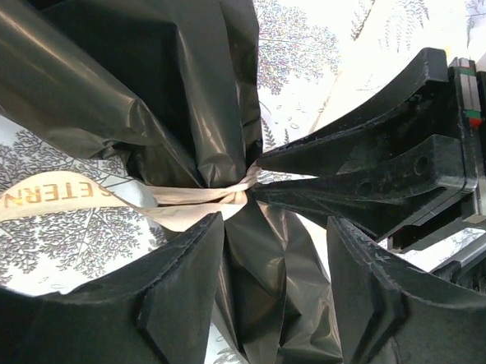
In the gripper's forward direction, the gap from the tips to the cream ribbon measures 4.8 cm.
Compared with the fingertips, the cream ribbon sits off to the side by 13.1 cm left.
